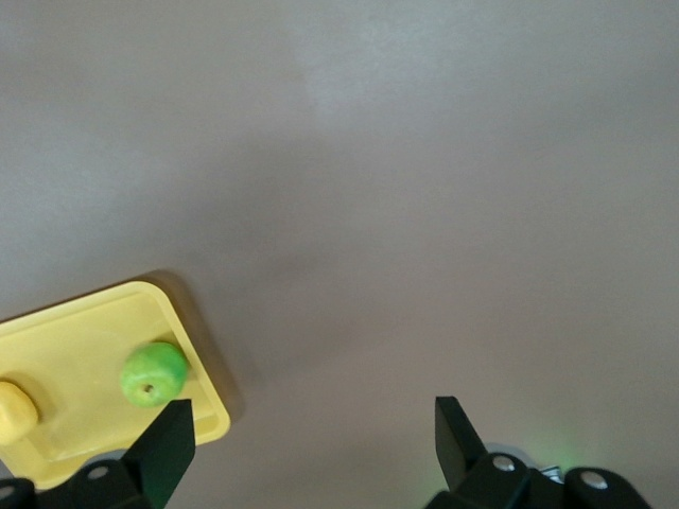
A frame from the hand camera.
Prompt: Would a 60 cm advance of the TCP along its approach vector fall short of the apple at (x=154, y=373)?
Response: no

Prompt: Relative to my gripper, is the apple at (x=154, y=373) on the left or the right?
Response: Hmm, left.

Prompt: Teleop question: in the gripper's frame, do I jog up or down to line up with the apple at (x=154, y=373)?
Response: Move down.

